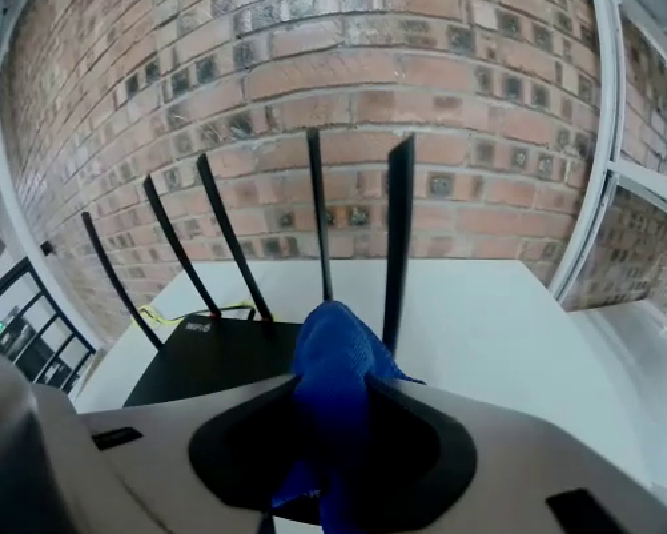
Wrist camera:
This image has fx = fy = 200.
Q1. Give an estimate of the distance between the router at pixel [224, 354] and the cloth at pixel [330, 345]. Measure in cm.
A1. 16.2 cm

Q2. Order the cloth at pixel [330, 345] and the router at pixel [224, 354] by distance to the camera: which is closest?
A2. the cloth

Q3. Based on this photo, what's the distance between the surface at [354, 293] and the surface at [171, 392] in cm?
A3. 28.3 cm

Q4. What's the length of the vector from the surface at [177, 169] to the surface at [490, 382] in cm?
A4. 64.6 cm

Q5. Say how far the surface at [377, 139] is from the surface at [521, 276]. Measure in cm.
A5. 38.4 cm

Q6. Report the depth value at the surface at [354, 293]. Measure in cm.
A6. 32.9 cm

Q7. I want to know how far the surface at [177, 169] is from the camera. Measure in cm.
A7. 35.1 cm

